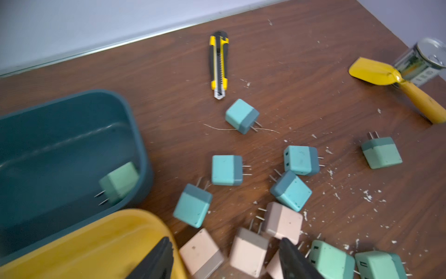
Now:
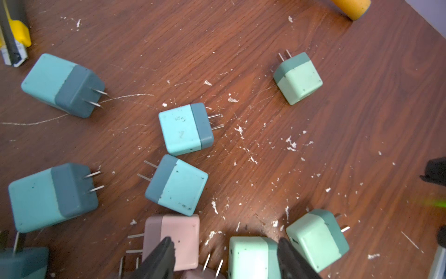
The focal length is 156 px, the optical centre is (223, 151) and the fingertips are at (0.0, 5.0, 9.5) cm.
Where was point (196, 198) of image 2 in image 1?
[303, 202]
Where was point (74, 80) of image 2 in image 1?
[251, 116]
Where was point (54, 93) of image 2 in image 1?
[241, 120]
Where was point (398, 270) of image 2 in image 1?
out of view
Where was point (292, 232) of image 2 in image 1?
[362, 257]
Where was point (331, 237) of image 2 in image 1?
[396, 273]
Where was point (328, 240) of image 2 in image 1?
[394, 273]
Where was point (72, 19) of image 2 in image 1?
[246, 81]
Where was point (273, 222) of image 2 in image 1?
[345, 245]
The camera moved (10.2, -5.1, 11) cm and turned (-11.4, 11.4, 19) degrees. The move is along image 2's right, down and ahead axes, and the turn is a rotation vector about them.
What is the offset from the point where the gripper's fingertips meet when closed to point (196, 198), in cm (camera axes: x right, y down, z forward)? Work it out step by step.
In image 1: (303, 202)
Lens distortion: small
Corrected for the turn = (303, 202) rotated by (11.4, -11.4, -19) degrees = (272, 147)
Shift in x = 272 - 196 = 76 px
Pixels from centre = 272 - 223 = 49 px
Depth = (focal length * move right - pixels from centre * move ahead) / shift = (156 * 10.2 - 49 * 11) / 76 = (1591.2 - 539) / 76 = 1052.2 / 76 = 13.8 cm
Right of the camera: about -2.4 cm
Down from the camera: about 3.9 cm
Offset = (right, down, depth) - fingertips = (-2.4, 3.9, 13.8) - (0.0, 5.0, 9.5) = (-2.4, -1.1, 4.3) cm
Would closing now pinch that exact spot? no
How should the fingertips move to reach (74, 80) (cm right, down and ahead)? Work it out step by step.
In image 1: (251, 116)
Lens distortion: small
Corrected for the turn = (251, 116) rotated by (11.4, -11.4, -19) degrees = (202, 80)
Shift in x = 202 - 74 = 128 px
Pixels from centre = 202 - 223 = -21 px
Depth = (focal length * move right - pixels from centre * move ahead) / shift = (156 * 10.2 - (-21) * 11) / 128 = (1591.2 - (-231)) / 128 = 1822.2 / 128 = 14.2 cm
Right of the camera: about -13.5 cm
Down from the camera: about -6.1 cm
Offset = (right, down, depth) - fingertips = (-13.5, -6.1, 14.2) - (0.0, 5.0, 9.5) = (-13.5, -11.1, 4.7) cm
Would closing now pinch that exact spot? no
